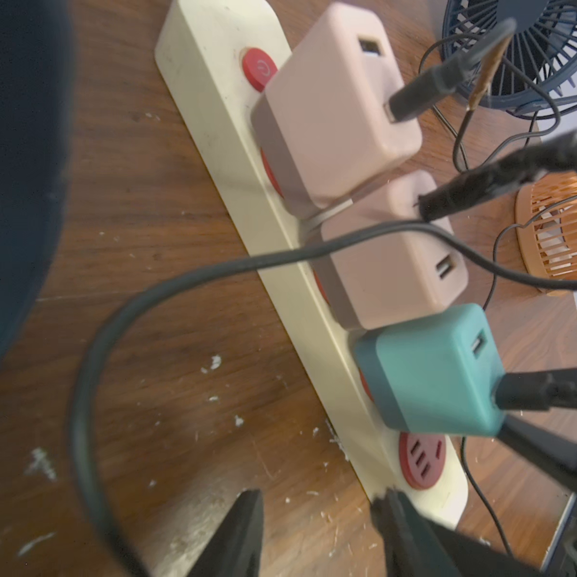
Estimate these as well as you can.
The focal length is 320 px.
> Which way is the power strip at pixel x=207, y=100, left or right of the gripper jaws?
Left!
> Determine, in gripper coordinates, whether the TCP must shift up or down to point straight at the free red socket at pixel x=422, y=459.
Down.
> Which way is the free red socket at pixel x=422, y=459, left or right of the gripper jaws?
Right!
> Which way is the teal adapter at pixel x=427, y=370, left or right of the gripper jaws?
Right!
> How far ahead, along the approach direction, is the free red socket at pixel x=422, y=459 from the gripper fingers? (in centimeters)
Approximately 4.8 cm.
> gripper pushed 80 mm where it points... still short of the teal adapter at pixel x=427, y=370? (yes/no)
no
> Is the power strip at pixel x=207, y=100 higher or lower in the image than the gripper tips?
Higher.
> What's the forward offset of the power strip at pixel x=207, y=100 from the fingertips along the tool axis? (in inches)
Approx. 3.6 in.
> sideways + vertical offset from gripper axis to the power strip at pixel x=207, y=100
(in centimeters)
Left 4.6 cm, up 10.0 cm.
